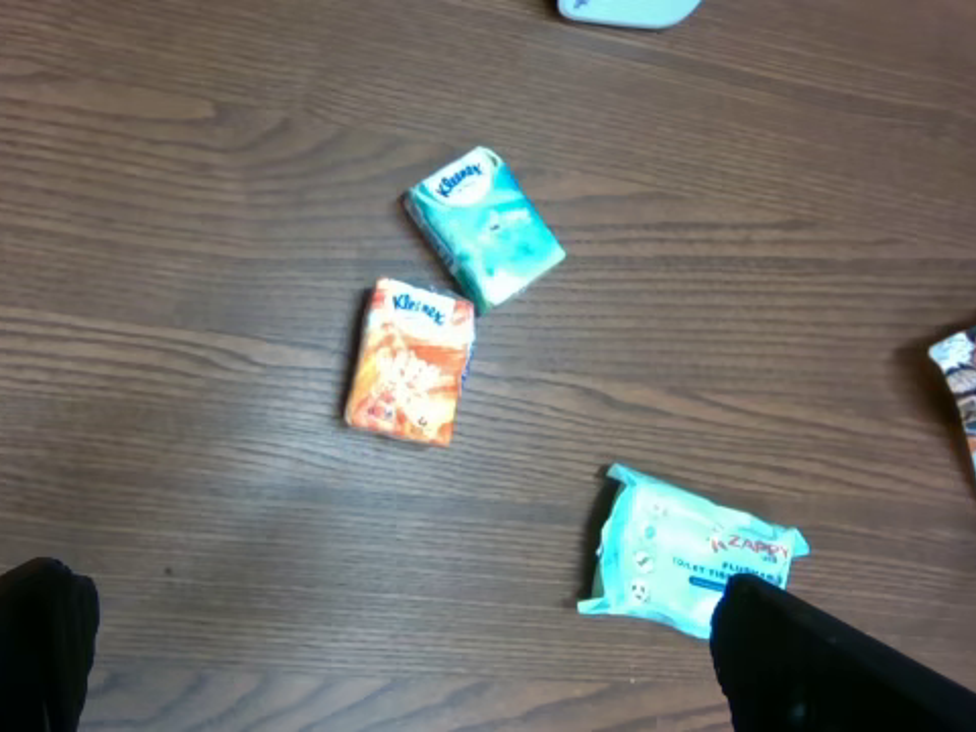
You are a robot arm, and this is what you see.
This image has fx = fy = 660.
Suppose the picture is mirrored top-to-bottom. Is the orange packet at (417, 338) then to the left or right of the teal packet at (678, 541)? left
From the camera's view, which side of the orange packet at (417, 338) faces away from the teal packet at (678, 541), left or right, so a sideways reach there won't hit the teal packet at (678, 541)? left
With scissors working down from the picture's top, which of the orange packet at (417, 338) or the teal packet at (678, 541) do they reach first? the orange packet
